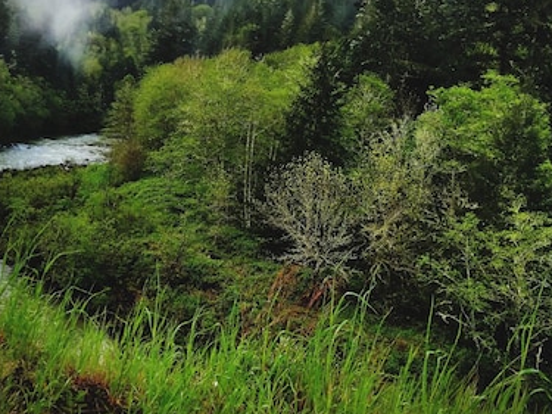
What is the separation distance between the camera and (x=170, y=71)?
1856 inches

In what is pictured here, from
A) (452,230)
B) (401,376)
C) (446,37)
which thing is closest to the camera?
(401,376)

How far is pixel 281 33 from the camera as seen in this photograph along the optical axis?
68586mm

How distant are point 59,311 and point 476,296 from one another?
17083 mm

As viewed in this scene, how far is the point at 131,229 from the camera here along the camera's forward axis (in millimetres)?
26554

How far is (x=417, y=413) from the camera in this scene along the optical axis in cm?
291

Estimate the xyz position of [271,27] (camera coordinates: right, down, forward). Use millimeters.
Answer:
(-683, -30277, 74127)

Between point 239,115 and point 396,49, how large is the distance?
1365cm

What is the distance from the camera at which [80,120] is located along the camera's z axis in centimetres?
7837

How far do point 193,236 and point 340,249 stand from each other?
29.1 ft

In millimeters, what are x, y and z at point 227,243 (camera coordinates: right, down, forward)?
(-2858, 2076, 28205)

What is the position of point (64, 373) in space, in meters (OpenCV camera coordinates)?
(-1.25, 0.97, 2.93)

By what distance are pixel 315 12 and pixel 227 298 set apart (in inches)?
2488

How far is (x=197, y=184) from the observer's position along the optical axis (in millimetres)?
33955

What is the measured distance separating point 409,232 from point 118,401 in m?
19.9

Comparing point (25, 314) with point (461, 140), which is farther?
point (461, 140)

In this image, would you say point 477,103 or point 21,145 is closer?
point 477,103

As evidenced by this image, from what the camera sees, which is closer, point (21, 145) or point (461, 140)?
point (461, 140)

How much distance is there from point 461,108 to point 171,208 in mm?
19792

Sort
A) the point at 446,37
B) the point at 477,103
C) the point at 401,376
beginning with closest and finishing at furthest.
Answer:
the point at 401,376 < the point at 477,103 < the point at 446,37

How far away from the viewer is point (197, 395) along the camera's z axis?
9.05 ft

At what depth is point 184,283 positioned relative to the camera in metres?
23.3

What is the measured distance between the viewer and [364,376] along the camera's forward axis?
2.93 metres
